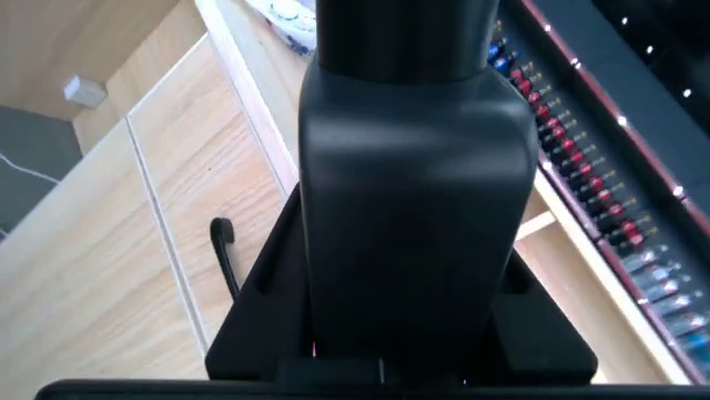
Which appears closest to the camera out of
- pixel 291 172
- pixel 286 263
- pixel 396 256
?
pixel 396 256

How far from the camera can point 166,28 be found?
1.105 metres

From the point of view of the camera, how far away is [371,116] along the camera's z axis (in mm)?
53

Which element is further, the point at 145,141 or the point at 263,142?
the point at 145,141

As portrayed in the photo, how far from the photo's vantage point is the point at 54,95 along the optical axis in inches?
44.27

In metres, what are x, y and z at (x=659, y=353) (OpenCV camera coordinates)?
(0.415, 0.210, 0.493)

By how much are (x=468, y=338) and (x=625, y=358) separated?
665mm

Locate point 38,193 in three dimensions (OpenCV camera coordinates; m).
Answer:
(-0.908, -0.016, 1.037)

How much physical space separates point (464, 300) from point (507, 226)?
0.059ft

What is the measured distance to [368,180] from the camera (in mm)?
54

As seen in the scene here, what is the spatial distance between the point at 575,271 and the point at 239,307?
66.4cm

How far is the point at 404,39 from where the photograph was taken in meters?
0.054

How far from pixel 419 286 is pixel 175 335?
32.6 cm

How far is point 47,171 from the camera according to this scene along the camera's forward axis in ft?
3.578

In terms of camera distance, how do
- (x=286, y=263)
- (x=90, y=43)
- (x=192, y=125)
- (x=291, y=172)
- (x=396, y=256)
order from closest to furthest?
(x=396, y=256)
(x=286, y=263)
(x=291, y=172)
(x=192, y=125)
(x=90, y=43)

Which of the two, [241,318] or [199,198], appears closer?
[241,318]

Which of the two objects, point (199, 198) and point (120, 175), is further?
point (120, 175)

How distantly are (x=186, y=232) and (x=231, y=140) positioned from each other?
9.3 cm

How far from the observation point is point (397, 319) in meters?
0.071

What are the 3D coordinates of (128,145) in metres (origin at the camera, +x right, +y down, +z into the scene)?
(-0.232, -0.056, 0.371)

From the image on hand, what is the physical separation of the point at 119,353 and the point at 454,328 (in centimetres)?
40.6

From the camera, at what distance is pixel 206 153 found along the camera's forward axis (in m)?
0.317

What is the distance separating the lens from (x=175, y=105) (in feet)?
1.110
